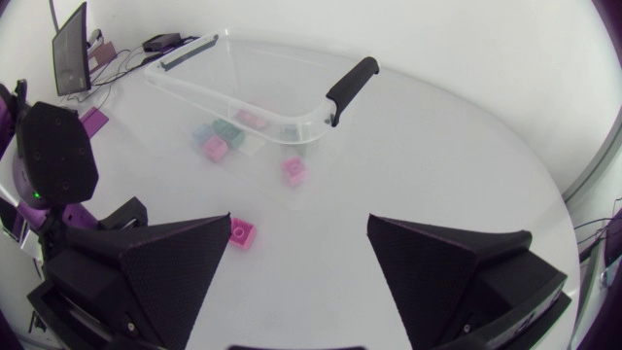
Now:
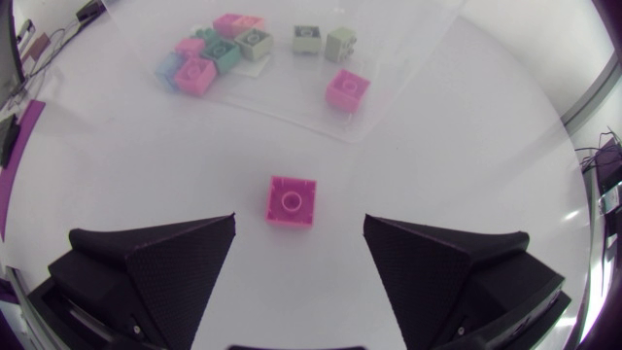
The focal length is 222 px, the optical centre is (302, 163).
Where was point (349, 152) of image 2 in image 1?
[288, 215]
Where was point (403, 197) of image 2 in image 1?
[313, 251]
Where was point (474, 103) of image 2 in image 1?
[424, 189]
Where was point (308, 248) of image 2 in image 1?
[244, 262]
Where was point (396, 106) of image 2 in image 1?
[336, 190]
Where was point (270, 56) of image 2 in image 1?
[264, 143]
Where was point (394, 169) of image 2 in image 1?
[314, 232]
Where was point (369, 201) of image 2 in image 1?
[289, 247]
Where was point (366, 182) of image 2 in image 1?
[291, 236]
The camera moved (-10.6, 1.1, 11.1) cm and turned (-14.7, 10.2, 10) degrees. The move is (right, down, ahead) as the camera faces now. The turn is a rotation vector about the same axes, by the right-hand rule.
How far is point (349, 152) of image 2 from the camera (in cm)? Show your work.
Match in image 1: (288, 215)
Lens distortion: small
Corrected for the turn = (288, 215) rotated by (14.7, -10.2, -10) degrees = (253, 163)
Shift in x = 253 - 349 = -96 px
Pixels from centre = 253 - 302 = -49 px
Depth = (focal length * move right - pixels from centre * move ahead) / shift = (222 * (-10.6) - (-49) * 11.1) / (-96) = (-2353.2 - (-543.9)) / (-96) = -1809.3 / (-96) = 18.8 cm
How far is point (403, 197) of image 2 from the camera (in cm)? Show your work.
Match in image 1: (313, 251)
Lens distortion: too large to triangulate
Depth: about 17.0 cm
